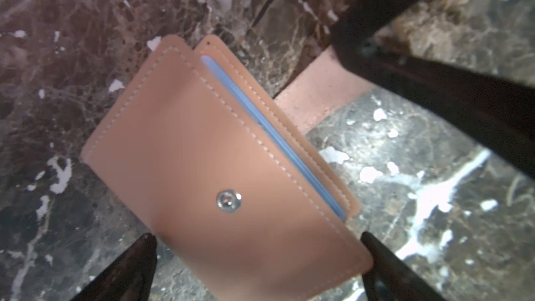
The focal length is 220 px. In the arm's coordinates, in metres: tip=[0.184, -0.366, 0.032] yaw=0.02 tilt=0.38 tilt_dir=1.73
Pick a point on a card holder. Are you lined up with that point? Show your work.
Card holder: pixel (178, 149)
Where the gripper would land: (255, 244)
Error right in the picture: about -0.028 m
Error up in the picture: about 0.043 m
Picture right, in the arm's axes = (cos(yaw), sin(yaw)) = (cos(0.02), sin(0.02)) = (1.000, 0.020)
Picture up, in the arm's axes = (-sin(yaw), cos(yaw)) = (-0.020, 1.000)
Move = error right * picture right + error up * picture up = -0.028 * (1.000, 0.020) + 0.043 * (-0.020, 1.000) = (-0.029, 0.042) m
New position = tip + move = (0.184, -0.366) + (-0.029, 0.042) = (0.155, -0.324) m
Length of the move = sqrt((-0.029)^2 + 0.042^2) = 0.051 m
Lined up (within 0.02 m)? 0.051 >= 0.02, so no
